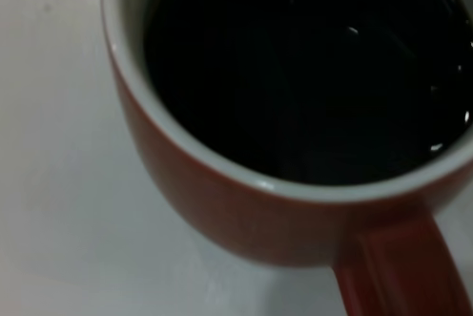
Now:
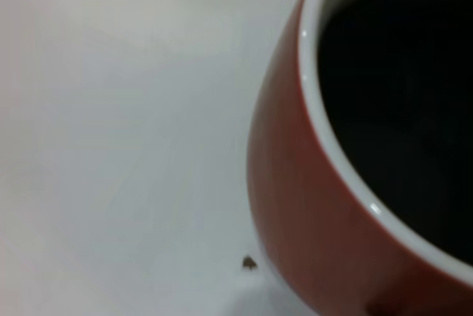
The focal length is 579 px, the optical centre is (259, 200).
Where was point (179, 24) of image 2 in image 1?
out of view
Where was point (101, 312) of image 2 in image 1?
out of view
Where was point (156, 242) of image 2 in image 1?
out of view
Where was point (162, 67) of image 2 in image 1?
out of view
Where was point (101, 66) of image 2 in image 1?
out of view
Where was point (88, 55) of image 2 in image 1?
out of view
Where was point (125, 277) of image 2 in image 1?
out of view
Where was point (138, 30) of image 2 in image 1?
out of view
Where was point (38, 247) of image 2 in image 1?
out of view
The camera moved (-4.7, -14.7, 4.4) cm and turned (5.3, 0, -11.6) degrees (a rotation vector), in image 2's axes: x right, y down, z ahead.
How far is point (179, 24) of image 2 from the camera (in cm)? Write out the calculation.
Match in image 1: out of view, so can't triangulate
Depth by eye ~ 20.3 cm
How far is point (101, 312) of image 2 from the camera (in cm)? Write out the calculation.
Match in image 1: out of view, so can't triangulate
Depth by eye ~ 17.8 cm
